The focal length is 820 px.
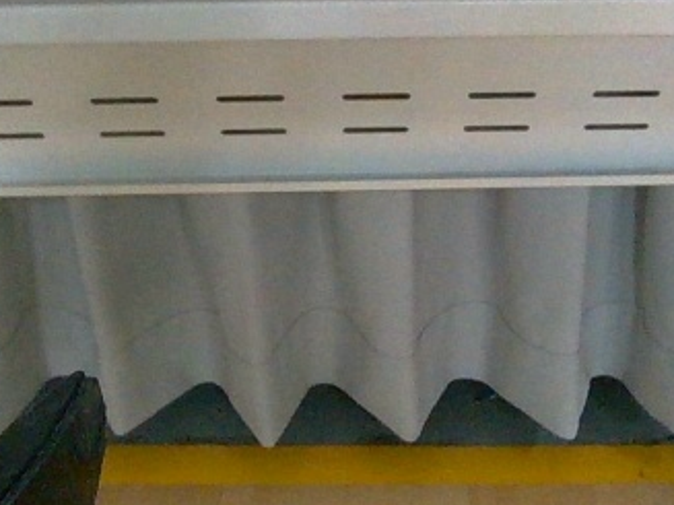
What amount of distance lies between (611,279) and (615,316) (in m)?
0.04

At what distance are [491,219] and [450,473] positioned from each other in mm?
252

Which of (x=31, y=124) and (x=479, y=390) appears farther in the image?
(x=479, y=390)

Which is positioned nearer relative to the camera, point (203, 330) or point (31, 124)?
point (31, 124)

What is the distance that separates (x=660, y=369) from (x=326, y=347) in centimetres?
30.7

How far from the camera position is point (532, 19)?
1.430 feet

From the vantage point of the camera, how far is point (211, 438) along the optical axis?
81.4 cm

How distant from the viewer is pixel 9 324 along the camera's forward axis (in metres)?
0.78

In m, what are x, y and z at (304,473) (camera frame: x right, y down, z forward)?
(-0.032, 0.212, 0.811)

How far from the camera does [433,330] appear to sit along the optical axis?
0.80 meters

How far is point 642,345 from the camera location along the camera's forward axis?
0.78m

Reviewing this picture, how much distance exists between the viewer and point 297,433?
809 mm

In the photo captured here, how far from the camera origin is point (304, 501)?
0.79 metres

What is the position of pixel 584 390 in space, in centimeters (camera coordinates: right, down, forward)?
(22.7, 12.6, 76.4)

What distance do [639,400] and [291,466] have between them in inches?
13.48

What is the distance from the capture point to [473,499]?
79.4cm

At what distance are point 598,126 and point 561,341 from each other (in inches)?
9.60

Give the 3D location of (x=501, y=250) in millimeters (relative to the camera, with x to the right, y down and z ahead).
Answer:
(151, -3, 754)

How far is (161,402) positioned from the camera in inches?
29.41

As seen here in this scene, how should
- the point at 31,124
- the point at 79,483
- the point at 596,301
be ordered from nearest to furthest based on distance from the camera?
the point at 79,483 < the point at 31,124 < the point at 596,301

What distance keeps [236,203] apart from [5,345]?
0.27 meters

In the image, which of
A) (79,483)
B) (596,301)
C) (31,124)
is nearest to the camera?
(79,483)
